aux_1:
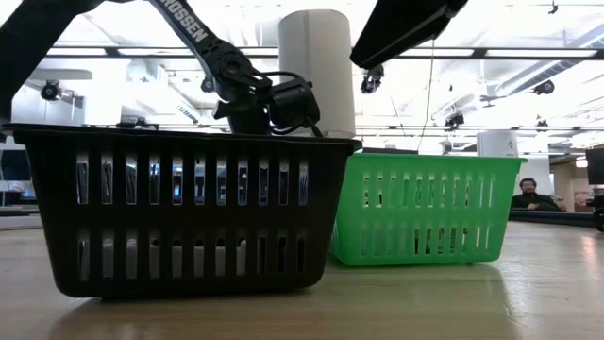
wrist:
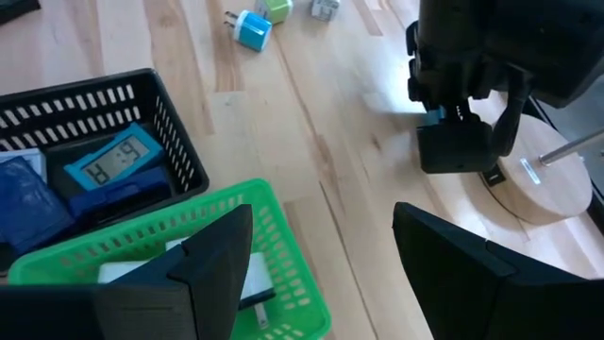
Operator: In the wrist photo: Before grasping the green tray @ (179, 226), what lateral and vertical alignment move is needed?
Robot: 9.6 cm left, 5.9 cm down
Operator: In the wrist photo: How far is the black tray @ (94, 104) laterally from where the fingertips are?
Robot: 17.1 cm left
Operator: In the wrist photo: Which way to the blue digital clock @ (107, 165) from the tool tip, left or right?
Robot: Left
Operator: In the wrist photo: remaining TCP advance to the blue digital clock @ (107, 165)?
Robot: 12.7 cm
